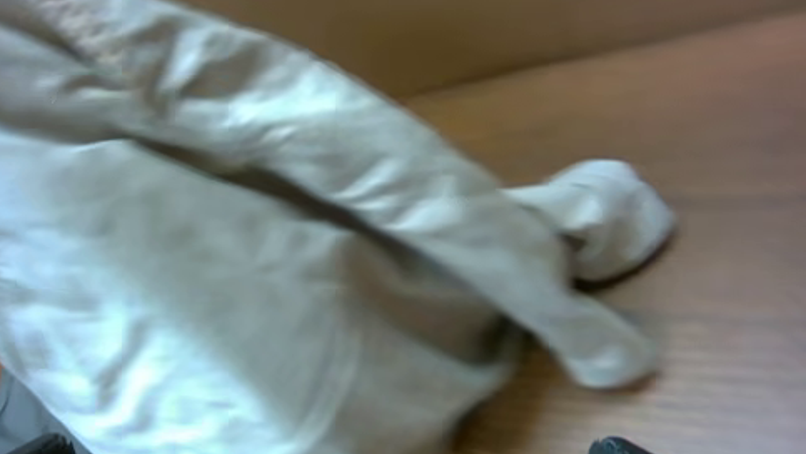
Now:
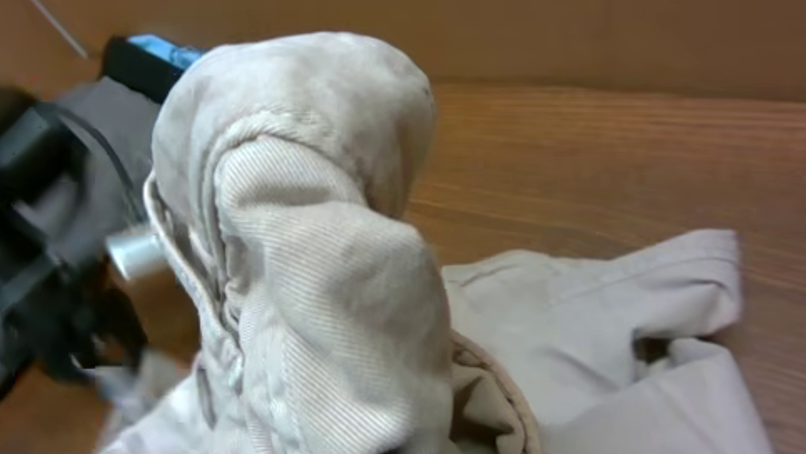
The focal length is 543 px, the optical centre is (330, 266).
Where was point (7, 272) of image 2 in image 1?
moved
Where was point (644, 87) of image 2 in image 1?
[616, 49]
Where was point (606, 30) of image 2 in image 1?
[564, 9]
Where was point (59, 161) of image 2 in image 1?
moved
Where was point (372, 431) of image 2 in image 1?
moved
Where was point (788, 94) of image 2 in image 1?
[752, 18]
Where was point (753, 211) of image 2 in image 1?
[750, 133]
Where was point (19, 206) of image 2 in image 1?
moved
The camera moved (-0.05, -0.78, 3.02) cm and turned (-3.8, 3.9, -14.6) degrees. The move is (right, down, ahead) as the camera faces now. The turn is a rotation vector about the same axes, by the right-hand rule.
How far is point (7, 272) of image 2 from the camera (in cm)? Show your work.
Same point in image 1: it moved, so can't triangulate
Estimated depth ≈ 35.3 cm
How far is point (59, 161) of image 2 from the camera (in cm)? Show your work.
Same point in image 1: it moved, so can't triangulate
Estimated depth ≈ 36.4 cm
